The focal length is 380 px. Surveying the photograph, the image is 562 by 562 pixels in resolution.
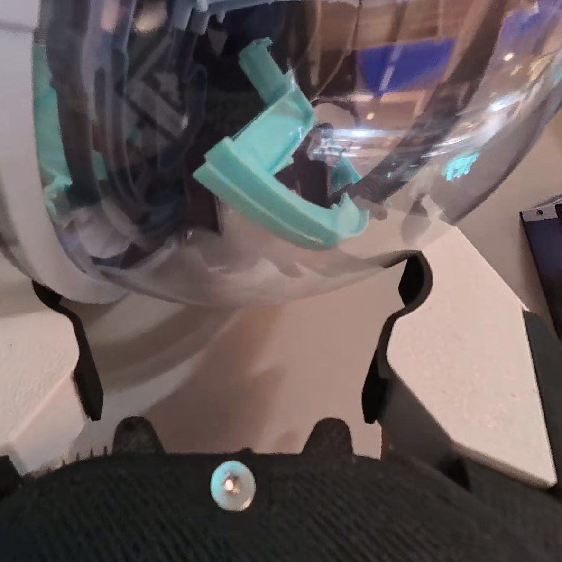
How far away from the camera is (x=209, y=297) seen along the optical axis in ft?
0.27

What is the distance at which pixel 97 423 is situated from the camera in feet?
0.48

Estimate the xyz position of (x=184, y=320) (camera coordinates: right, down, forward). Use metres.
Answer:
(-0.044, 0.016, 0.169)

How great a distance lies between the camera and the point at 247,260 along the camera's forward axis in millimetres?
72

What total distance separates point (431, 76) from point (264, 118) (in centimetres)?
2.6

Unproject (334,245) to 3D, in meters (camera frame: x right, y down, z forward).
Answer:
(0.009, -0.008, 0.074)

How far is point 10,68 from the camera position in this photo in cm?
3.7

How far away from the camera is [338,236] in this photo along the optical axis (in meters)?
0.07

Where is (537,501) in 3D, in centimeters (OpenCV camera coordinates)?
(3.4, 2.9, 6.3)

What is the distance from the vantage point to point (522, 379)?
77 millimetres

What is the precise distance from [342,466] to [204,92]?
0.06 meters

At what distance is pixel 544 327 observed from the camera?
8.7 cm

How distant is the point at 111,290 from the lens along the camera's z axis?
3.20 inches

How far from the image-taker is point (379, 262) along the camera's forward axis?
9.0 cm

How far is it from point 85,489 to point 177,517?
0.041ft
